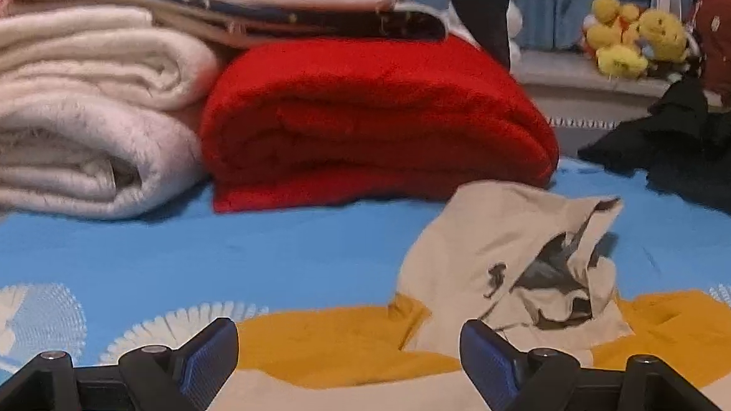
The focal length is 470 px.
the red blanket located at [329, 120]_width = 23.5 cm
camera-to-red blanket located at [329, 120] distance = 63.3 cm
